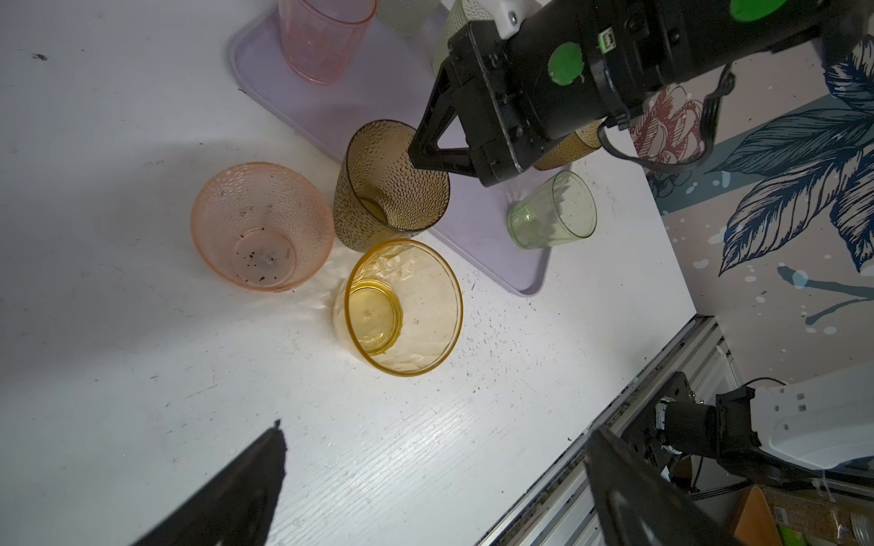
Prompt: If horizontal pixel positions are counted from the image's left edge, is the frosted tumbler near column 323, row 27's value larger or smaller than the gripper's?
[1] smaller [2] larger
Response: 1

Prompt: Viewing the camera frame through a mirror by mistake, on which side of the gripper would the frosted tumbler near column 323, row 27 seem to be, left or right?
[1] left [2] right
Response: 2

